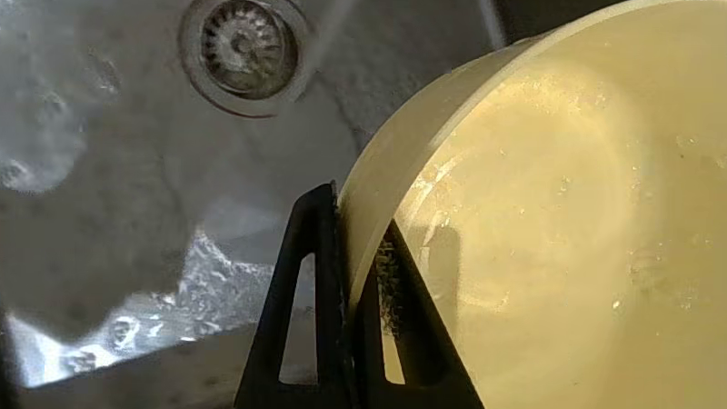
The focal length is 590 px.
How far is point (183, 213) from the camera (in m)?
0.473
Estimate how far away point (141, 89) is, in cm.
47.5
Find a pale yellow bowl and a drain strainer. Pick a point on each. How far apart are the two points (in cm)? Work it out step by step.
Pale yellow bowl: pixel (610, 177), depth ≈ 17.7 cm
Drain strainer: pixel (243, 24), depth ≈ 49.9 cm
Gap across the image ≈ 20.5 cm
Depth gap = 49.9 − 17.7 = 32.2 cm
Total distance = √(gap across the image² + depth gap²) = √(20.5² + 32.2²) = 38.2 cm
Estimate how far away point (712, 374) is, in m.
0.171
